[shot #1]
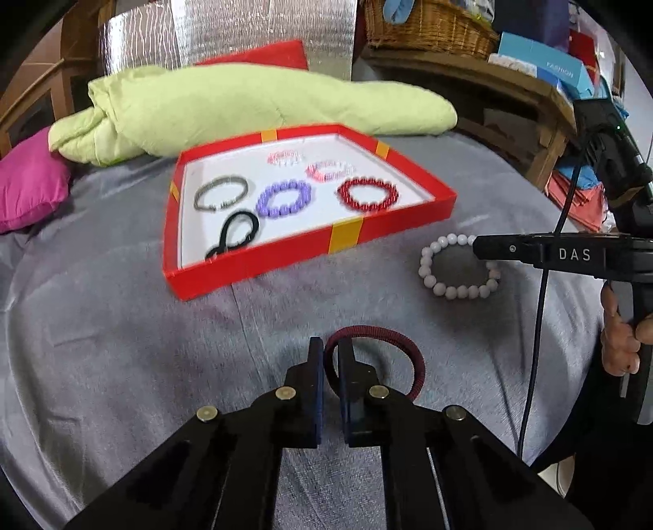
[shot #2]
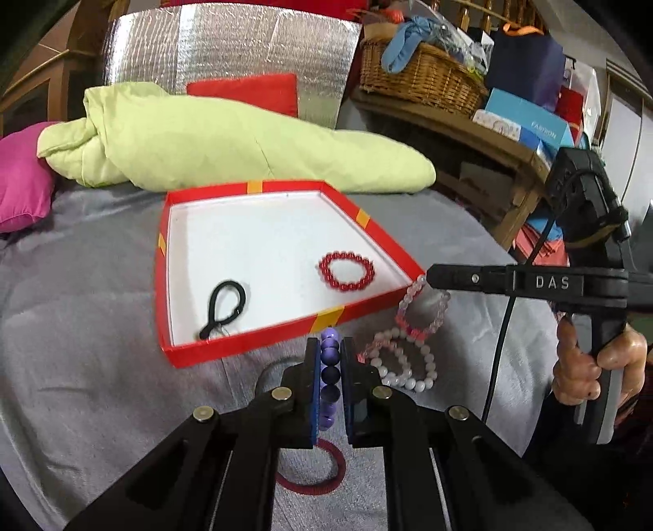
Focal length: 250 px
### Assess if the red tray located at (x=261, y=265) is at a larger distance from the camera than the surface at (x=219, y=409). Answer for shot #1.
yes

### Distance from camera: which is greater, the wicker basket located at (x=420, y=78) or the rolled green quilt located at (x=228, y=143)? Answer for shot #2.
wicker basket

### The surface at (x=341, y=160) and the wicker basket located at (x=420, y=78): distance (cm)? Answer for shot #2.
48.6

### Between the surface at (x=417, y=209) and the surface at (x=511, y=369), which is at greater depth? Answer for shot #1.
surface at (x=417, y=209)

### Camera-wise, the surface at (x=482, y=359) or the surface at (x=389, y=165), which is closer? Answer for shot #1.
surface at (x=482, y=359)

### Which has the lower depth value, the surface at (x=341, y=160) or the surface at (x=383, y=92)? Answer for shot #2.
surface at (x=341, y=160)

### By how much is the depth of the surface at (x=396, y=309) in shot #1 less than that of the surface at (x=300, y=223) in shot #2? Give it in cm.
17.7

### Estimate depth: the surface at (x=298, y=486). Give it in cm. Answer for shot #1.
9.7

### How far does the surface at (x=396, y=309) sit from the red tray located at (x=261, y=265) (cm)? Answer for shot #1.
10.0

